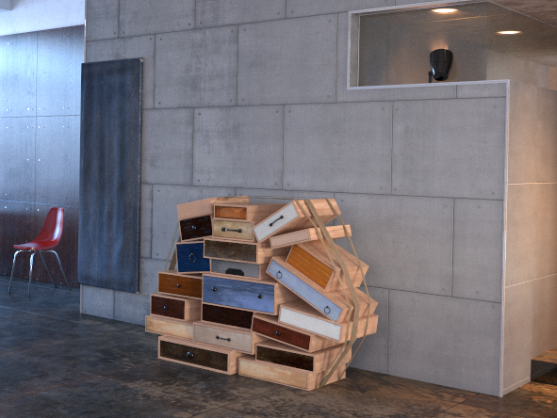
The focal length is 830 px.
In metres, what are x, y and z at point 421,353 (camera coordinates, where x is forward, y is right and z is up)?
(6.10, 1.03, -1.04)

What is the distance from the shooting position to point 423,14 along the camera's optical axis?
6101 mm

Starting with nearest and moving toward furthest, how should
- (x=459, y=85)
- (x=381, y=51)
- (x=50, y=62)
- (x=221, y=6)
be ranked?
(x=459, y=85)
(x=381, y=51)
(x=221, y=6)
(x=50, y=62)

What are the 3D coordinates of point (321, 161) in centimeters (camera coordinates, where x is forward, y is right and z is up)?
(656, 34, 38)

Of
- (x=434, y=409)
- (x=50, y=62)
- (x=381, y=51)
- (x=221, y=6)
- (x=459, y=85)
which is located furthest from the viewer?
(x=50, y=62)

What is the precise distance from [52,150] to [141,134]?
2852 mm

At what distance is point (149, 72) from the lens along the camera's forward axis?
769 cm

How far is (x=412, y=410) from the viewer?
17.7ft

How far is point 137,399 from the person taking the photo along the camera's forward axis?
17.9ft

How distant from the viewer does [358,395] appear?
18.7ft

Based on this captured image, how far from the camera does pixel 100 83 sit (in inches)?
317

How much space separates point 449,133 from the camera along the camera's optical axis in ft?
19.4

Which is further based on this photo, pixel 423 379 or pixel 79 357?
pixel 79 357

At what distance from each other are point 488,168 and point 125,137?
359cm

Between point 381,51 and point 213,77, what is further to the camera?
point 213,77

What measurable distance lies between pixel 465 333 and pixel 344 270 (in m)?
0.96

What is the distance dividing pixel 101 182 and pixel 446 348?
3.80 m

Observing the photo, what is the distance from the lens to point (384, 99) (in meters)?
6.20

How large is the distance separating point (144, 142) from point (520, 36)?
347 cm

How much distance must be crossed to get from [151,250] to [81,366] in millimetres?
1714

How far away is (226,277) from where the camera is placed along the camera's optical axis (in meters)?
6.22

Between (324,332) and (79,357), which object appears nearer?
(324,332)

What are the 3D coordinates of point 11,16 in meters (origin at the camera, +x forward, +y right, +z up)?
(10.66, -3.48, 2.51)
